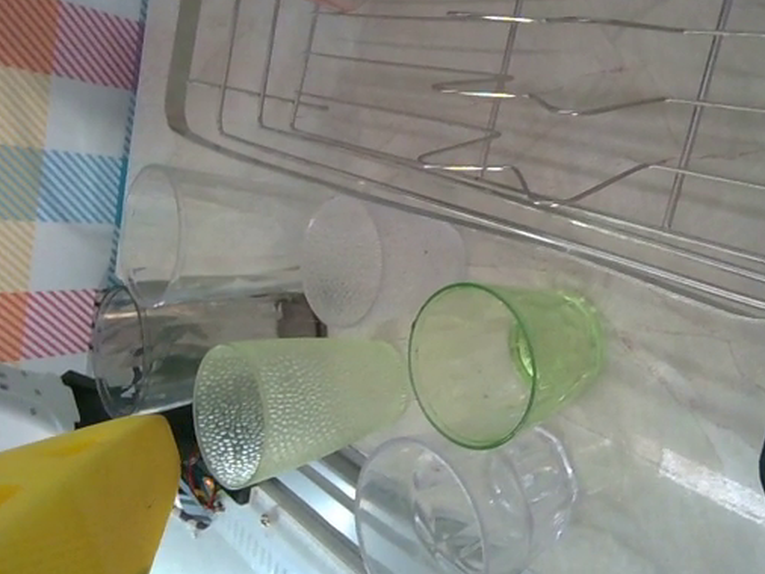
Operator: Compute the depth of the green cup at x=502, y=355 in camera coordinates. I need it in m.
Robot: 0.339 m
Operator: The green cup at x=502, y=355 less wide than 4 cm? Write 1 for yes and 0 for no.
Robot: 0
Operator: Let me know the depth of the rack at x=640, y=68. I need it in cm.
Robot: 29.9 cm
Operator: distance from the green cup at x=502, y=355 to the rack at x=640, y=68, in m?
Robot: 0.172 m
